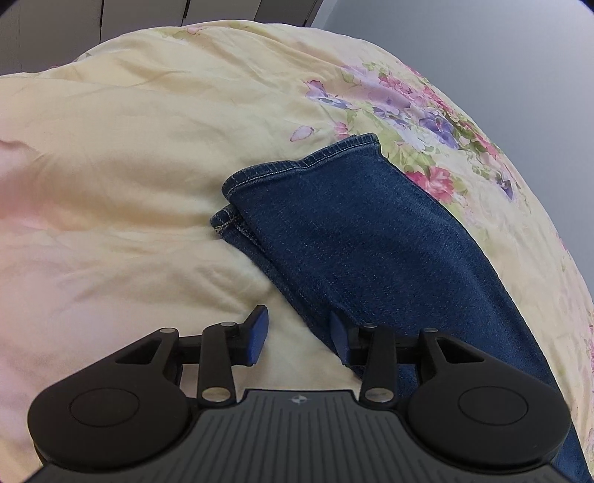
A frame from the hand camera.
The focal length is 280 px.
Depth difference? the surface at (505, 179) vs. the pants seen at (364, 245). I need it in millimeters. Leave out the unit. 259
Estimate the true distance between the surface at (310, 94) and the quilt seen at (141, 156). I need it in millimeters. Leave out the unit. 217
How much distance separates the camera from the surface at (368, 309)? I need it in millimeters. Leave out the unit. 170
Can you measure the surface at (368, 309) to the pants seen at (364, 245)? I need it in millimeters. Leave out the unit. 46
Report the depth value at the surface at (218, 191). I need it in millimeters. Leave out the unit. 176
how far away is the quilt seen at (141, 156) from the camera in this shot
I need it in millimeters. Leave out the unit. 152
